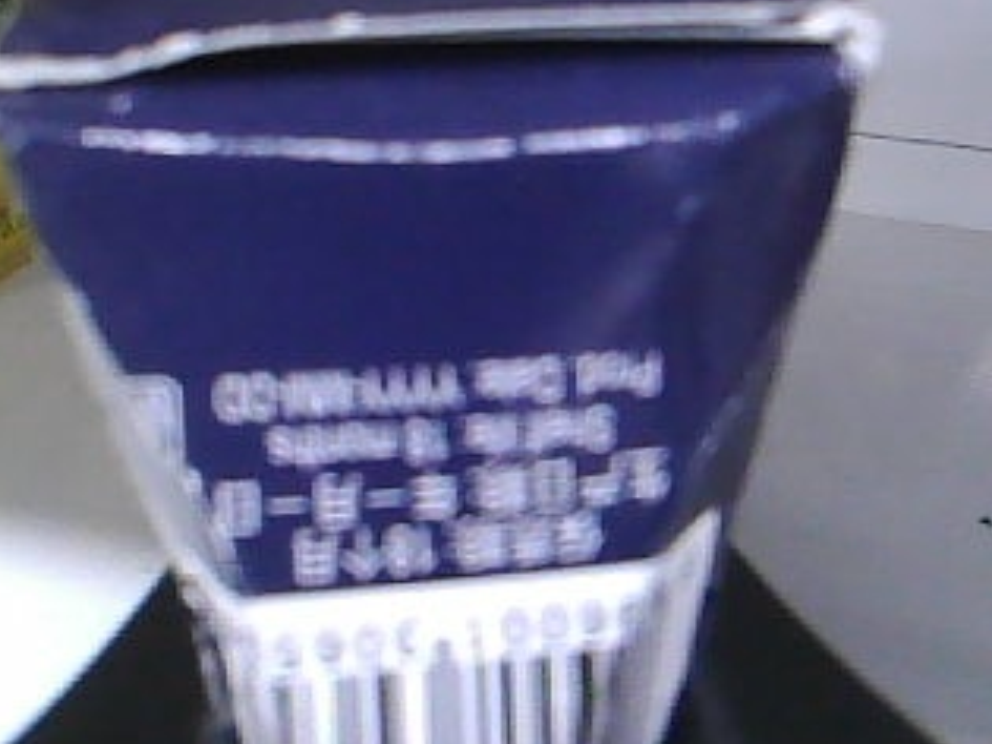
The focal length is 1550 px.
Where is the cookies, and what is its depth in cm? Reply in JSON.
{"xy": [410, 184], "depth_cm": 6.8}
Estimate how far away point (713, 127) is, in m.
0.065
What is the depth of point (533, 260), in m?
0.070
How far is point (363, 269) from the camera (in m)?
0.071
